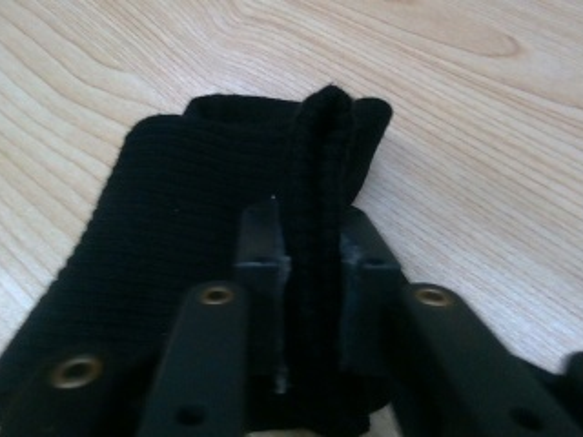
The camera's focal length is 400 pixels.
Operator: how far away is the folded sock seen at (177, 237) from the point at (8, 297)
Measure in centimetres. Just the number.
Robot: 6.5
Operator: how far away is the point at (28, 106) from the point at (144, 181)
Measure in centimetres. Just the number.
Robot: 7.9
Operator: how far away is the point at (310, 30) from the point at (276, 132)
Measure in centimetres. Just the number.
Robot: 7.3
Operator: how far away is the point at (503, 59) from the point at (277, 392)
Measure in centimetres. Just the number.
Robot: 13.6
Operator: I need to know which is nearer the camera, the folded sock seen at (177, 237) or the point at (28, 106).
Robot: folded sock seen at (177, 237)
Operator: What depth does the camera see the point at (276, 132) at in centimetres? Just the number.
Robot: 9.7
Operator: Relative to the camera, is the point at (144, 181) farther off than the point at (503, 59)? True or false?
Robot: False.
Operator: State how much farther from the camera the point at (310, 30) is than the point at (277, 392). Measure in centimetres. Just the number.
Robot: 7.2
